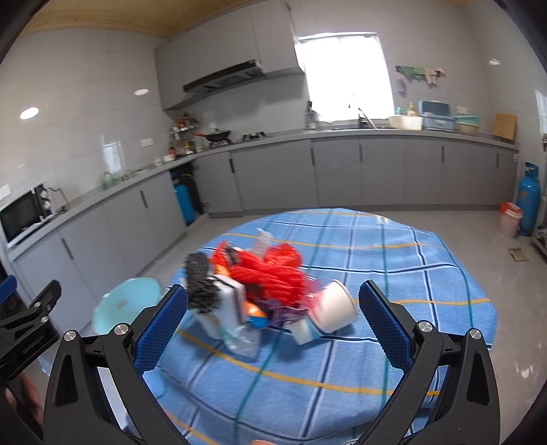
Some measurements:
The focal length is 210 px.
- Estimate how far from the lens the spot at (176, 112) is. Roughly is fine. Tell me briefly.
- 244 cm.
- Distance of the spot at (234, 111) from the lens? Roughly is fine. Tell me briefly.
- Close to 232 cm.
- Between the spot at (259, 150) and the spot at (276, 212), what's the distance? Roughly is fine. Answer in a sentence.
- It's about 65 cm.
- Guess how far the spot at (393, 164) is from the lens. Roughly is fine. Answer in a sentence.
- The depth is 159 cm.
